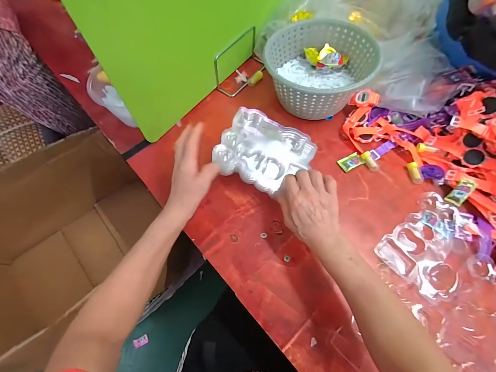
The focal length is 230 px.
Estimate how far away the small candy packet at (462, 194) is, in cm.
46.4
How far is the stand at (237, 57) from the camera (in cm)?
56.6
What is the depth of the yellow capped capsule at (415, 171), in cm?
49.1
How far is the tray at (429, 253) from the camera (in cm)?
42.8
